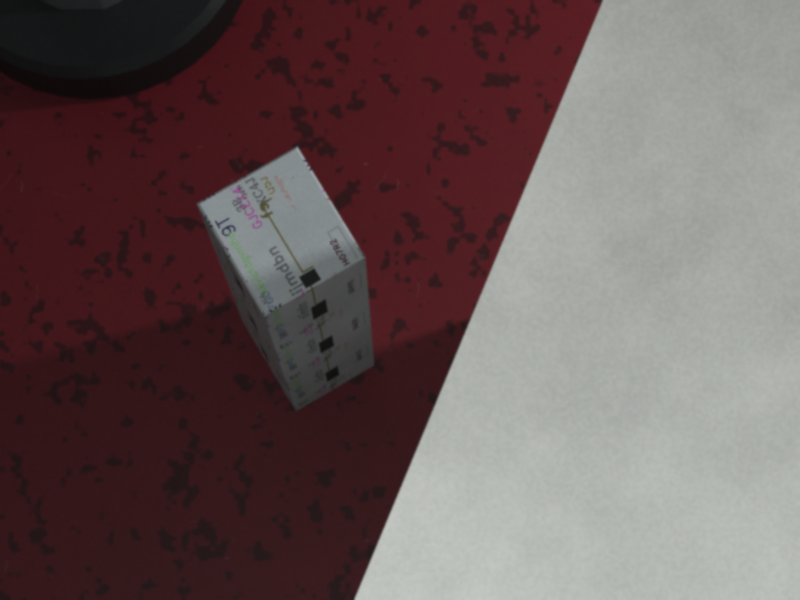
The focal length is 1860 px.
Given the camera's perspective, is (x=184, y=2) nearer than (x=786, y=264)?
No

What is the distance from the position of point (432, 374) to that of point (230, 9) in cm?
18.7

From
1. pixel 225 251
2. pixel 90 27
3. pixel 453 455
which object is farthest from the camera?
pixel 90 27

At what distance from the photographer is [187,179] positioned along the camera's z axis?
0.832 m

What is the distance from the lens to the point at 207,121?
2.751 ft

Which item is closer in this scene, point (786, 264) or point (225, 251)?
point (786, 264)

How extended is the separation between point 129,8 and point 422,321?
0.616ft

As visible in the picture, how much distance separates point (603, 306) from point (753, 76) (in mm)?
54

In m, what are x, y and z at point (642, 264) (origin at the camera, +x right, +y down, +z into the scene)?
(0.046, -0.007, 0.350)

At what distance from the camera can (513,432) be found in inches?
13.48

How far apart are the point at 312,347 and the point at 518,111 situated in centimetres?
18.7

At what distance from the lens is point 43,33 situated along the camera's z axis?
31.94 inches

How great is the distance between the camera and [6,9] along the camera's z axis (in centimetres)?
81.4

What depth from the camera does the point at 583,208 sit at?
35.2cm

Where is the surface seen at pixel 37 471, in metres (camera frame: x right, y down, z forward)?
(-0.157, 0.074, 0.803)

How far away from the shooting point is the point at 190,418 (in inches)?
31.80

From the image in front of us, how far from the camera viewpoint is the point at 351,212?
0.829m

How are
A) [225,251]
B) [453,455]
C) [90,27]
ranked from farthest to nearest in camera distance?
[90,27] → [225,251] → [453,455]

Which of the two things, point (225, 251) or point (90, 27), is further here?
point (90, 27)

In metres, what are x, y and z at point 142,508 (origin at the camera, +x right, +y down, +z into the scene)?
(-0.111, 0.090, 0.799)

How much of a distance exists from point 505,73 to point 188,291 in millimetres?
174

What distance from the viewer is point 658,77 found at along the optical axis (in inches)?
14.10
